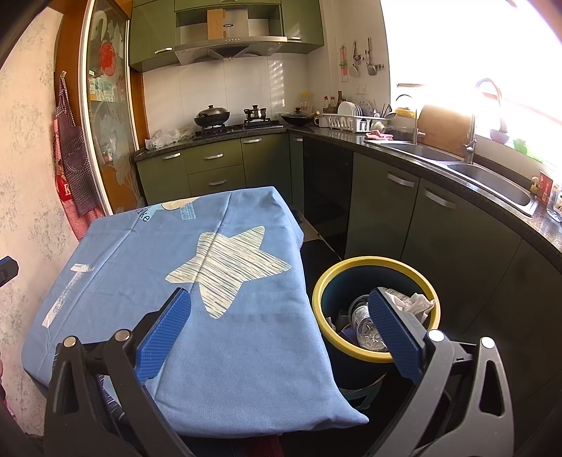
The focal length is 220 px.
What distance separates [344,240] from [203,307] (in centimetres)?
105.4

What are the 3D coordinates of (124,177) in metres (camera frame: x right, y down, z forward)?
(-1.086, -0.373, 1.208)

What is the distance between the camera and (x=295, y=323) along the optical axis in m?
0.254

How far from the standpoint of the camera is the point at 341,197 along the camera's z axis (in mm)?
1136

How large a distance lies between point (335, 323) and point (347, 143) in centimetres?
83.2

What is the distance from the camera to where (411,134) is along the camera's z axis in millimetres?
1008

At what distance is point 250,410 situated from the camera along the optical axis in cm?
16.1

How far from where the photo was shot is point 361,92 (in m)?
1.372

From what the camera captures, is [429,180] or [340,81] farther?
[340,81]

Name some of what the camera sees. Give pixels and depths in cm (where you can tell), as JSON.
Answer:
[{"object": "sink", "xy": [492, 179]}, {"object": "tablecloth", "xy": [246, 316], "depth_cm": 27.0}, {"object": "clear plastic bottle", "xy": [364, 316]}]

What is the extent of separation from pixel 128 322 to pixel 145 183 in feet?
5.228

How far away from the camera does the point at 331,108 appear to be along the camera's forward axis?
5.211 feet

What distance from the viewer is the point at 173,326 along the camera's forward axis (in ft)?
0.282

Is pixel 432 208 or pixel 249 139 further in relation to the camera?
pixel 249 139

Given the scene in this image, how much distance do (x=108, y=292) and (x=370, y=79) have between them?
6.117 feet

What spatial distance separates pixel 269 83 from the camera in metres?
1.843

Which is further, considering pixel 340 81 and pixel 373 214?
pixel 340 81

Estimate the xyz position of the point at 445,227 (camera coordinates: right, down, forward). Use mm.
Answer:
(523, -11, 527)
